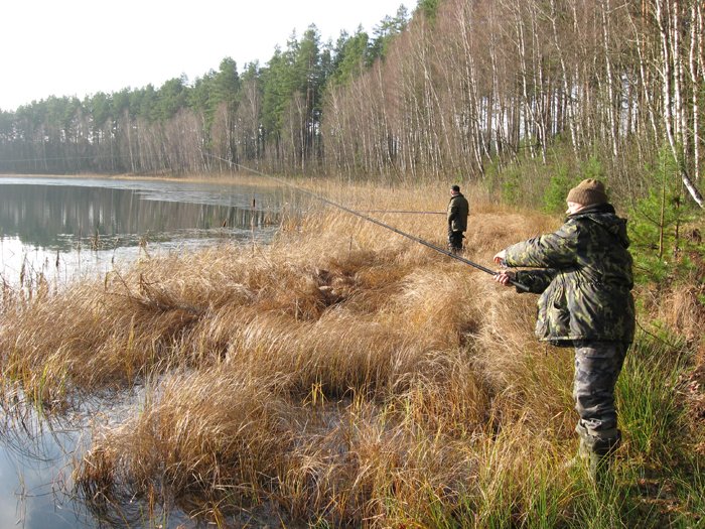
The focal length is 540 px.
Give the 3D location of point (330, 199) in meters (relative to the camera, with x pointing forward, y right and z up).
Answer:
(15.24, -0.62, 1.86)

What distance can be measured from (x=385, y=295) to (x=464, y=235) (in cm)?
379

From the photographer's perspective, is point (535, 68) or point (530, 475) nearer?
point (530, 475)

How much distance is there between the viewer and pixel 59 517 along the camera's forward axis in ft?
10.0

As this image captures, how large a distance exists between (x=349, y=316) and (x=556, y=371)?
2.59 m

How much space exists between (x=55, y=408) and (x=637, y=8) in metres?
9.42

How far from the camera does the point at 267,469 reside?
3326mm

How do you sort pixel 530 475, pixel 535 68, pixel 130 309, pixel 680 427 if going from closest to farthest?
pixel 530 475, pixel 680 427, pixel 130 309, pixel 535 68

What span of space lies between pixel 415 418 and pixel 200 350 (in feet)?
7.42

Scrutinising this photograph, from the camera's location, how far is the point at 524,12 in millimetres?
16656

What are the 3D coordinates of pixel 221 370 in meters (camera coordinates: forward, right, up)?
(4.38, -1.07, -0.86)

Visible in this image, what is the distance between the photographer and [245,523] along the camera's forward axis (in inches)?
115

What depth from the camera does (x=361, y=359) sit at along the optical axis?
4.81 meters

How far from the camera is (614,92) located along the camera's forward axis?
38.8 ft

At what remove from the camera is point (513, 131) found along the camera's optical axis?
2123 cm

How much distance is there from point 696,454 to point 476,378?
160 centimetres

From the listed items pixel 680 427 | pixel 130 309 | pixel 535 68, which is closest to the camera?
pixel 680 427

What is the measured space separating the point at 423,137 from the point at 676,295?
24483 mm

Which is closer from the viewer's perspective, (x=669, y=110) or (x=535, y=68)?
(x=669, y=110)

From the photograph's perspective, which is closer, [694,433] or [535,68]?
[694,433]

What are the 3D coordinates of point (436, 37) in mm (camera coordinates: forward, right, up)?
(24000, 3763, 10141)

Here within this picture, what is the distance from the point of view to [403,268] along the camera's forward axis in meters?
8.65

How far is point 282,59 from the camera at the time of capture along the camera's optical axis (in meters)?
51.4
